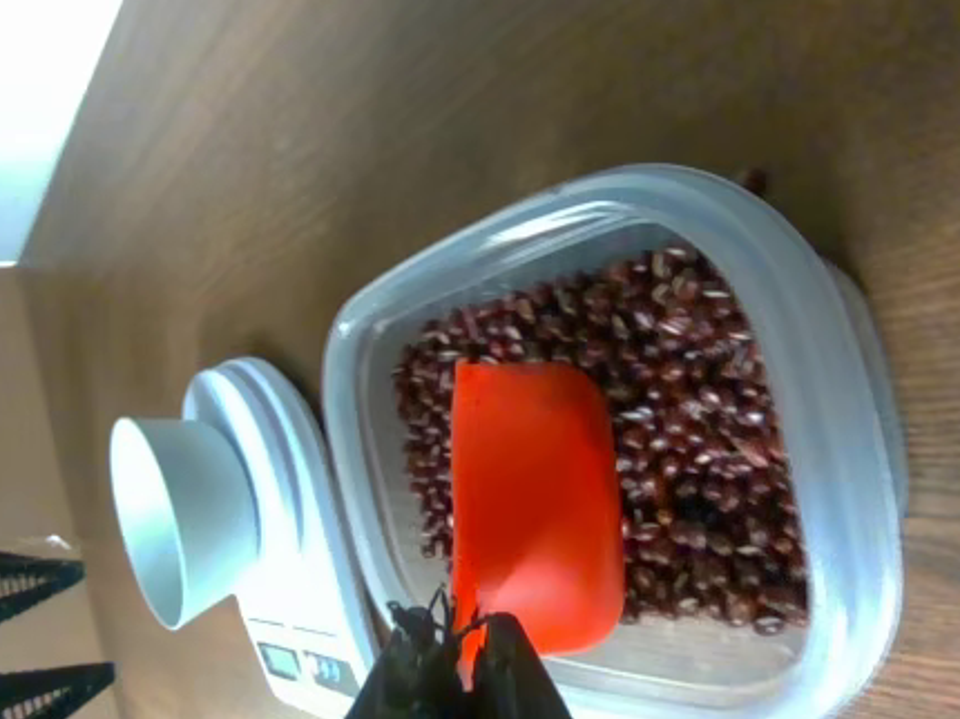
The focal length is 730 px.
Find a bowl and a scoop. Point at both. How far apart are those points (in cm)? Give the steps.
Bowl: at (179, 519), depth ≈ 35.5 cm
Scoop: at (536, 507), depth ≈ 13.0 cm
Offset across the image ≈ 16.2 cm
Depth offset = 35.5 - 13.0 = 22.5 cm
Total distance = √(offset across the image² + depth offset²) = √(16.2² + 22.5²) = 27.7 cm
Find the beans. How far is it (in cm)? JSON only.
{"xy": [715, 432], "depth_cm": 16.5}
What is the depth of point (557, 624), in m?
0.13
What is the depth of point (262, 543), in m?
0.40
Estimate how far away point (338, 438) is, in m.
0.23
